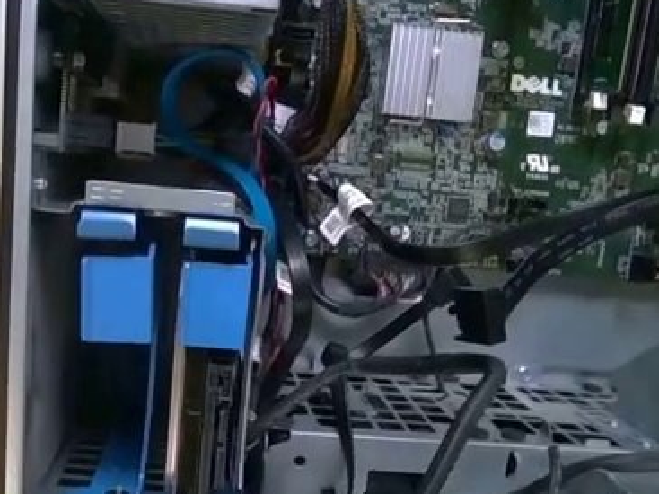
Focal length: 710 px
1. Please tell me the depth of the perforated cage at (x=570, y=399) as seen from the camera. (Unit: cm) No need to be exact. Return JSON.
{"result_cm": 38}
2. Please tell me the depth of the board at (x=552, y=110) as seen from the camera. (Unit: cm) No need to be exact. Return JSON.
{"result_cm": 36}
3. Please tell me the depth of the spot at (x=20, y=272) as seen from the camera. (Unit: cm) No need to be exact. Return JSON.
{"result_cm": 19}
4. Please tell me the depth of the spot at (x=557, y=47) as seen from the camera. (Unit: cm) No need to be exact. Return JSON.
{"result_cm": 36}
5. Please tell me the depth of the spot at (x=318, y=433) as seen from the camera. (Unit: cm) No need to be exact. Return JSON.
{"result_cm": 28}
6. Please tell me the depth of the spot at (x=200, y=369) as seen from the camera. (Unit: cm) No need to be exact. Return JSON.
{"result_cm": 22}
